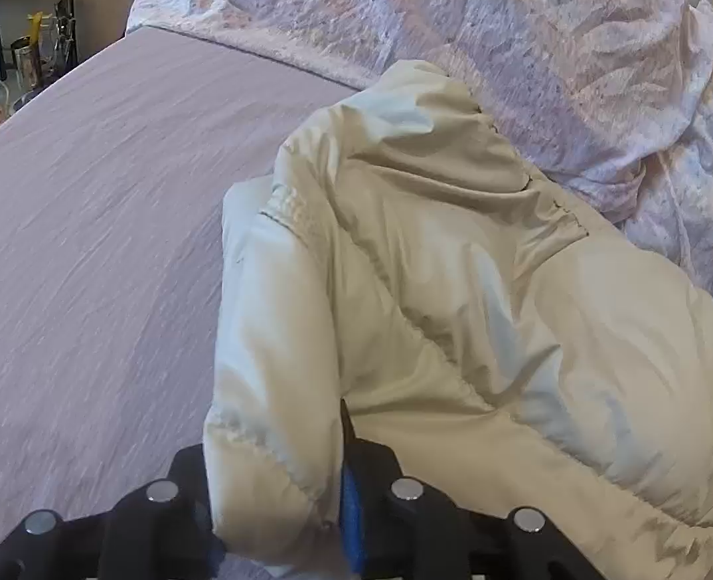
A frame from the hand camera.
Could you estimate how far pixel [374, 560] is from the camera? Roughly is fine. 6 cm
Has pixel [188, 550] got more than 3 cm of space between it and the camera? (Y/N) Y
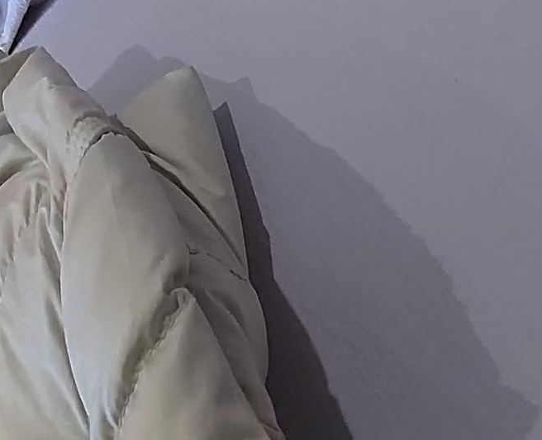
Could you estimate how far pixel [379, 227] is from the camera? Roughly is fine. 16 cm
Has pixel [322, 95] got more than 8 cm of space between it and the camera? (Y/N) Y
